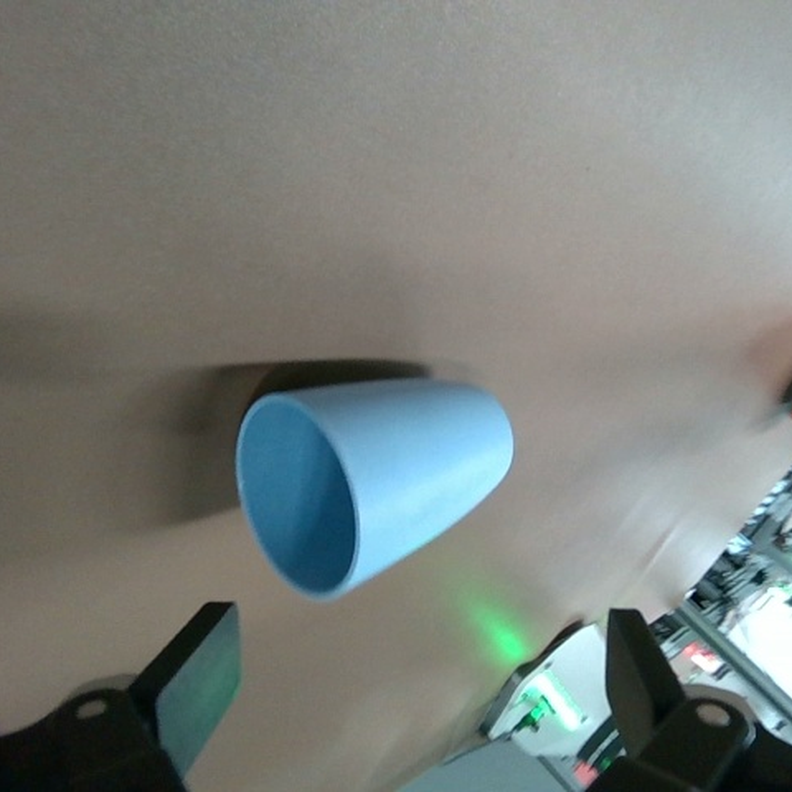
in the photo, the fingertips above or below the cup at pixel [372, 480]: below
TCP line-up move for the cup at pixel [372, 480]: 20 millimeters left / 32 millimeters up
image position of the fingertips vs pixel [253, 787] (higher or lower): higher
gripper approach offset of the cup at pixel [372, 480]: 49 millimeters
